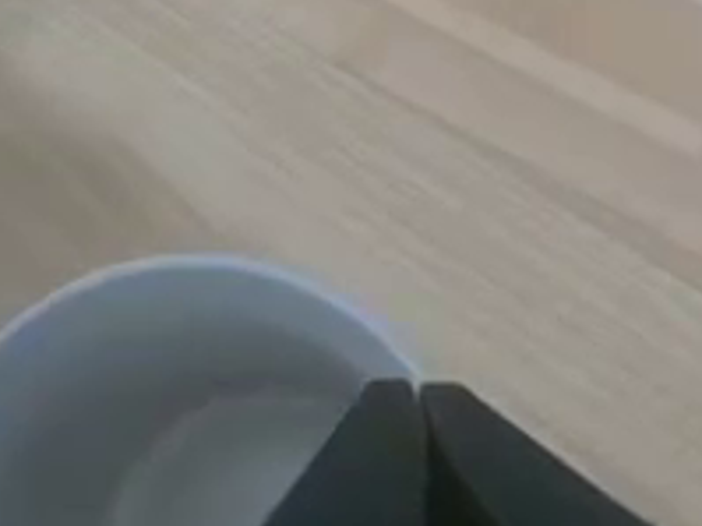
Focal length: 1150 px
Question: Range to point x=326, y=8? Reply in plain English.
Answer: It's about 48.3 centimetres away.

Question: Estimate the distance between the camera and point x=135, y=97. Reply in plain English.
Answer: Approximately 32.3 centimetres.

Question: From the camera, how far is point x=668, y=132? Reply in plain English.
Answer: 45.1 centimetres or so.

Question: Give the depth of point x=259, y=1 relative to the camera. Reply in plain English.
Answer: Around 48.7 centimetres.

Question: I need to know which is nearer the camera, point x=213, y=210 or point x=530, y=446. Reply in plain English.
Answer: Point x=530, y=446, it seems.

